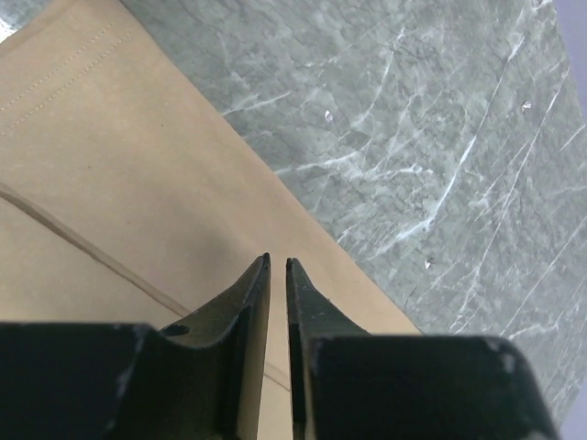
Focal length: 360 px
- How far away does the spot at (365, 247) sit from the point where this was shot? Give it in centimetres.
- about 28.7 centimetres
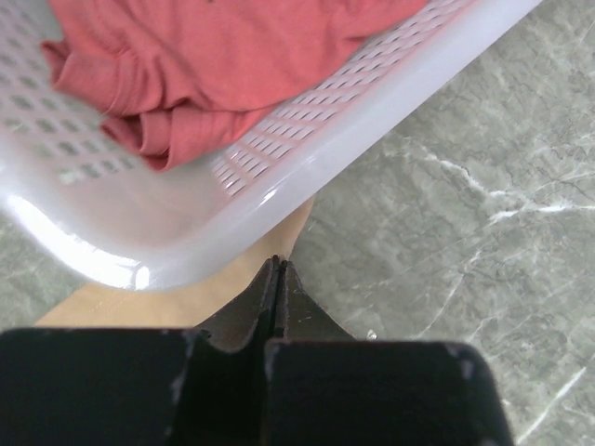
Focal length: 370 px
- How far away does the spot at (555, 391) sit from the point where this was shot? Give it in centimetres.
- about 26.7 centimetres
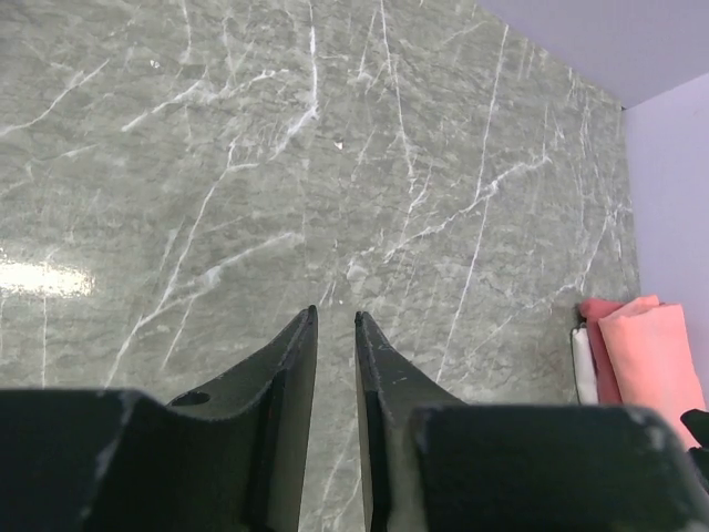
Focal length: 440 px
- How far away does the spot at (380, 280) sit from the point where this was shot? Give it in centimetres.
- about 44.0 centimetres
